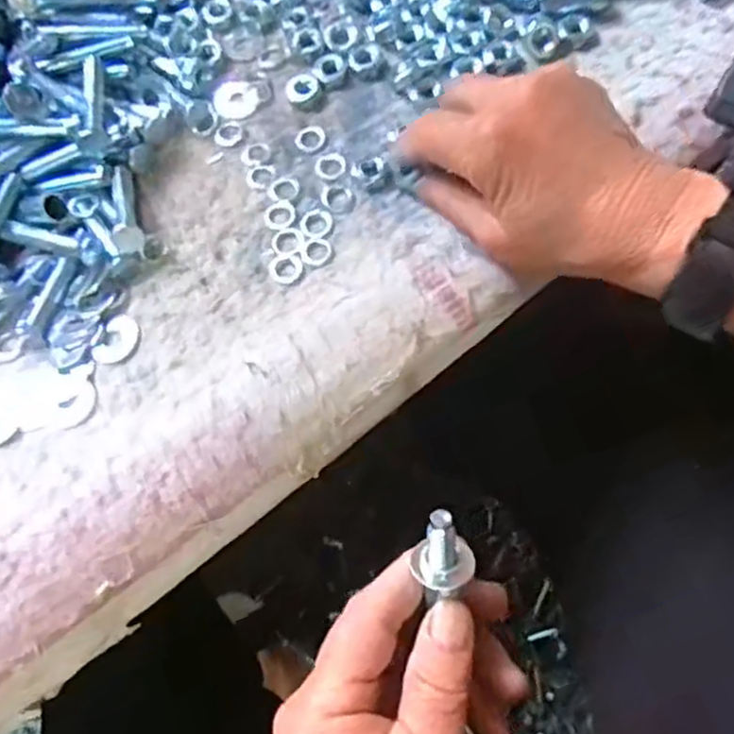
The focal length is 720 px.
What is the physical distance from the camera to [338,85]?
1.212ft

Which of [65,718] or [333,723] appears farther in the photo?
[65,718]

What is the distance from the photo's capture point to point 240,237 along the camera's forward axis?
339 millimetres

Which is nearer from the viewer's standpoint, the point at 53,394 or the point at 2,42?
the point at 53,394

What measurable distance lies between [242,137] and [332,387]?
0.469 feet

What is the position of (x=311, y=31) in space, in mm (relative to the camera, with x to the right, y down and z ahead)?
(-28, -170, 380)

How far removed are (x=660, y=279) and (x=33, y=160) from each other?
282 mm

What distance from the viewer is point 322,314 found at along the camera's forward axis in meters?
0.314

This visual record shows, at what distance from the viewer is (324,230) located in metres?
0.337

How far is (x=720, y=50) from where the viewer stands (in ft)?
1.137

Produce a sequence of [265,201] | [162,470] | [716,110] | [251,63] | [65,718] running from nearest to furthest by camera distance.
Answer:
[716,110] → [162,470] → [265,201] → [251,63] → [65,718]

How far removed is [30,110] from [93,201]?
0.160 ft

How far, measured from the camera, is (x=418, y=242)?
0.326m

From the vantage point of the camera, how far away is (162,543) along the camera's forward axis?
284 mm

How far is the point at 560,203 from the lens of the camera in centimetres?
27.0

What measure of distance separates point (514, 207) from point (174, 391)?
156 millimetres

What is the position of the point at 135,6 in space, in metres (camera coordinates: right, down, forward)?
(-0.118, -0.184, 0.386)

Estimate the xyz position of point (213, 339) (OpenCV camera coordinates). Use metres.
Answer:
(-0.066, -0.012, 0.318)

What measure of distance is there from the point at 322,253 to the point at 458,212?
64 millimetres

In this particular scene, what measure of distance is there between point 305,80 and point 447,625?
26.9 centimetres

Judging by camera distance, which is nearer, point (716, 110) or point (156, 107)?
point (716, 110)

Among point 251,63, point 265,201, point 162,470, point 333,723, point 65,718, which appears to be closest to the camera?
point 333,723

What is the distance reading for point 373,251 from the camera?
329 mm
